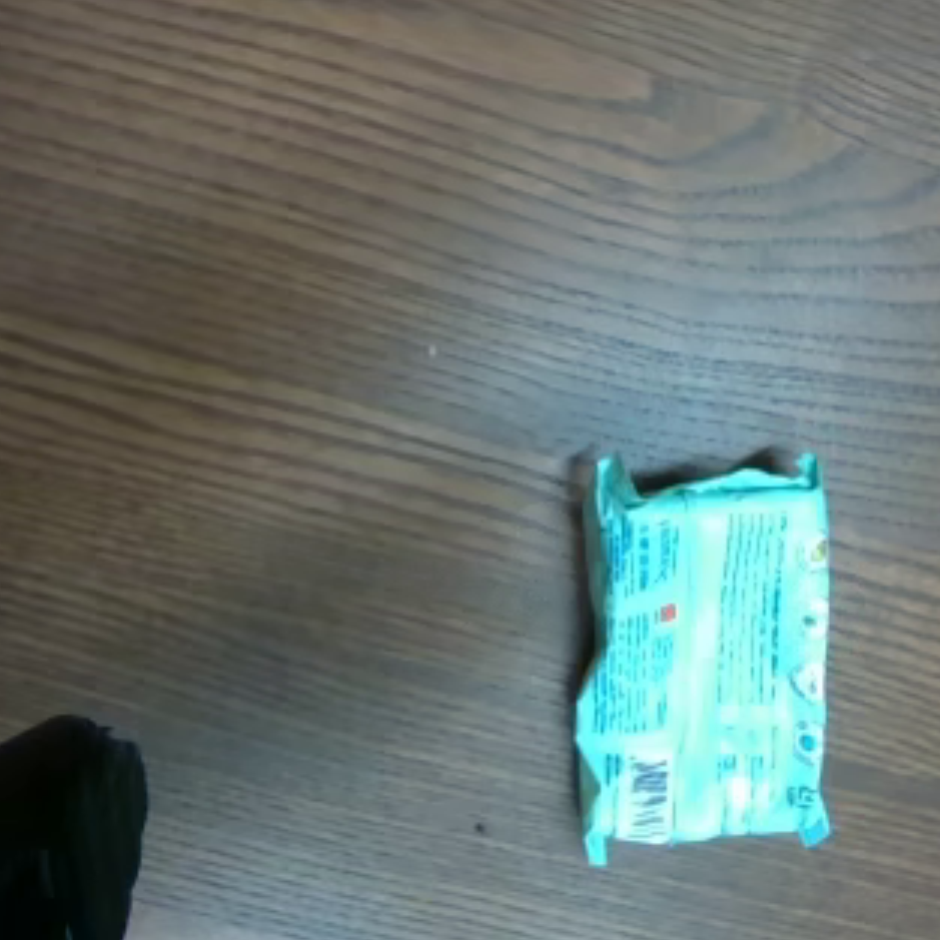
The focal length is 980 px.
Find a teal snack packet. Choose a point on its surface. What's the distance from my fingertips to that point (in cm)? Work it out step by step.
Where the fingertips would meet: pixel (571, 779), depth: about 9.5 cm
Teal snack packet: pixel (701, 704), depth: about 28.7 cm
Forward = object depth - fingertip depth = 28.7 - 9.5 = 19.2 cm
Right of the fingertips: about 3.6 cm
Down from the fingertips: about 4.6 cm
Straight-line distance = sqrt(forward^2 + right^2 + down^2) = sqrt(19.2^2 + 3.6^2 + 4.6^2) = 20.1 cm
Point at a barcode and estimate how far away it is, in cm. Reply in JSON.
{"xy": [647, 791], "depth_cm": 29.0}
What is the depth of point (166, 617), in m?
0.29
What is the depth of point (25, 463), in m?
0.28
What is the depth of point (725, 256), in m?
0.31
